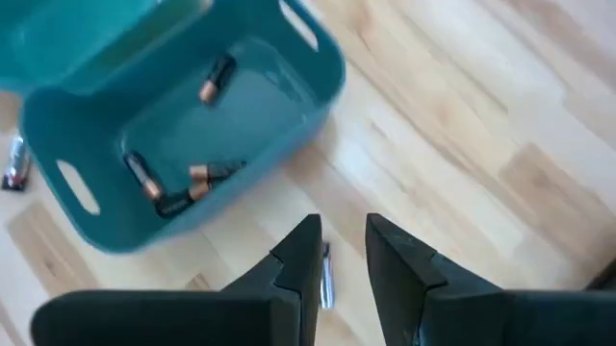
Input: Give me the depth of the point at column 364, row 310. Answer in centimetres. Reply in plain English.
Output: The depth of the point at column 364, row 310 is 24.8 cm.
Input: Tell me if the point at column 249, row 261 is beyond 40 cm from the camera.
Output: no
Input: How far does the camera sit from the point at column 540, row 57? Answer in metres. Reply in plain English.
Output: Measured from the camera, the point at column 540, row 57 is 0.279 m away.
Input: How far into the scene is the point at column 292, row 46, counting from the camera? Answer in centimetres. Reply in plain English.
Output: The z-distance from the camera to the point at column 292, row 46 is 26.2 cm.
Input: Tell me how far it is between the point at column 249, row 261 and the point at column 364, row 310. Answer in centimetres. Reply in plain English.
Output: The Euclidean distance from the point at column 249, row 261 to the point at column 364, row 310 measures 10.1 cm.
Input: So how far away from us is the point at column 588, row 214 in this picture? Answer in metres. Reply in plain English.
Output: The estimated depth of the point at column 588, row 214 from the camera is 0.251 m.
